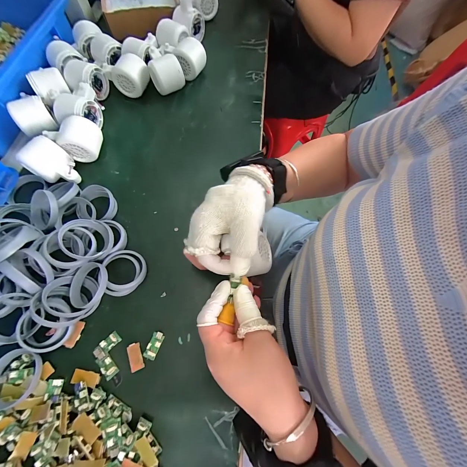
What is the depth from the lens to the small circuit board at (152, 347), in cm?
29.0
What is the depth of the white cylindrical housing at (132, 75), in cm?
42.9
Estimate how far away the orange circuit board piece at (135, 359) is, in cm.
28.4
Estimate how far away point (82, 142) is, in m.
0.343
